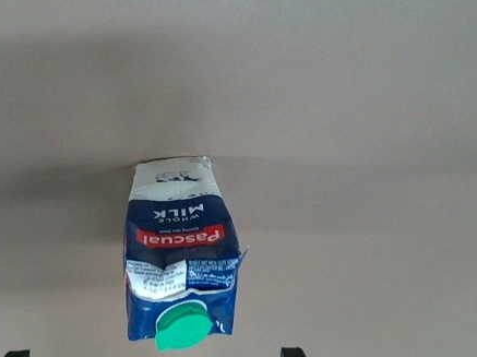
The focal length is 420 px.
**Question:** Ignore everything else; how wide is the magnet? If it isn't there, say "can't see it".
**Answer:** can't see it

